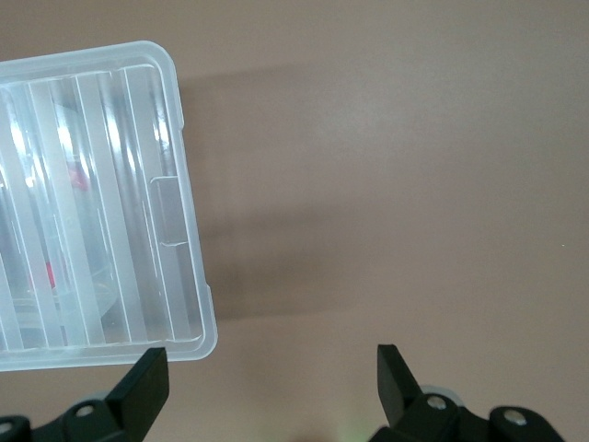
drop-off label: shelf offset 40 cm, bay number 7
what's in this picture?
a clear plastic container with a ribbed top sits on a plain tan surface, with black gripper fingers at the bottom edge.
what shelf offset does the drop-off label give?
the shelf offset is 40 cm.
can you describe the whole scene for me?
a see-through plastic box with a ribbed top is partly in view on the left, with a bit of red showing through it. it casts a soft shadow on a smooth, tan surface that's otherwise mostly empty. two black gripper fingers with visible screws poke in from the bottom.
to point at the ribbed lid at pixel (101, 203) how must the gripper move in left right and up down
Shift 248 mm to the left and 49 mm up.
